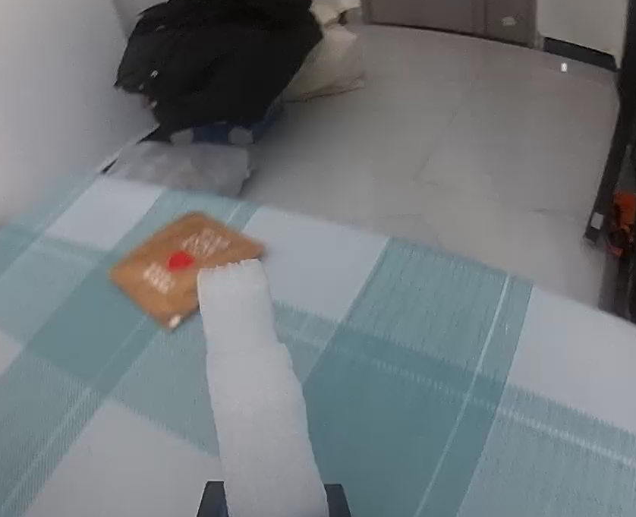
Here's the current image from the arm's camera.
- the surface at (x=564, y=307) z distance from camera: 18.6 centimeters.
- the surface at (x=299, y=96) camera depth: 138.2 centimeters.
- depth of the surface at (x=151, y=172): 93.5 centimeters.
